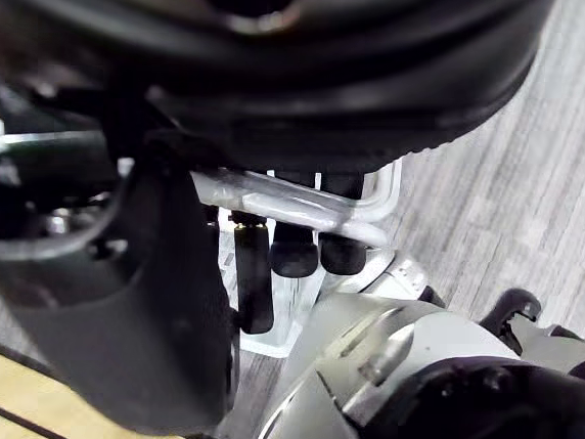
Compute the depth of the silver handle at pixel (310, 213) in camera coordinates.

It's 9.4cm away.

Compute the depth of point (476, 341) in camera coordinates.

It's 10.8cm away.

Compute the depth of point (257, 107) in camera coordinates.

It's 5.0cm away.

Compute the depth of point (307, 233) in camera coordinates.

It's 11.1cm away.

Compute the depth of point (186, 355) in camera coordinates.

It's 6.4cm away.

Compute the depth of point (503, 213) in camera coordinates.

It's 60.2cm away.

